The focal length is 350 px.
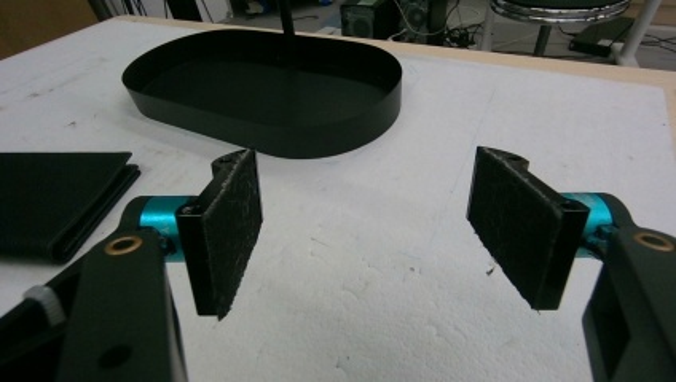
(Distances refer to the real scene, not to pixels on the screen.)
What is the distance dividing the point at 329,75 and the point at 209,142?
14.3 centimetres

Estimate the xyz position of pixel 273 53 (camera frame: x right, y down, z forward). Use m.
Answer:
(-0.074, -0.159, 0.400)

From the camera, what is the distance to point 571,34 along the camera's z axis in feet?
5.916

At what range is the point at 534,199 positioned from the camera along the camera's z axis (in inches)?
3.16

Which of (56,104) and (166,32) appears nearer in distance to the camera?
(56,104)

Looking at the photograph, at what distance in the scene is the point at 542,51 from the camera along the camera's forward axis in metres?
1.009

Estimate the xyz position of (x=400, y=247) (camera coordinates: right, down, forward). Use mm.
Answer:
(36, 33, 198)

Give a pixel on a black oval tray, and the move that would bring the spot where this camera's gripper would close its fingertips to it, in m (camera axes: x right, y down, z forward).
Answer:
(263, 85), offset (-0.086, -0.117, 0.251)

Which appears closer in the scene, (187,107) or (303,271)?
(303,271)

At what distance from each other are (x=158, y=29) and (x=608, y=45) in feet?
6.198

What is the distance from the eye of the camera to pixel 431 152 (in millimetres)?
257

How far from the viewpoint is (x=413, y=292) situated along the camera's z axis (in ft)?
0.581

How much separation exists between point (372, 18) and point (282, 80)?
1265mm

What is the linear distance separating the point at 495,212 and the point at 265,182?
0.182 metres

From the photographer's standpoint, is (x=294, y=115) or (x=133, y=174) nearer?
(x=133, y=174)

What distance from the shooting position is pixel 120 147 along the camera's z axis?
306 millimetres

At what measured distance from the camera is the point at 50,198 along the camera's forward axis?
23.8 cm

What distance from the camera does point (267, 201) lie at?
0.780 ft
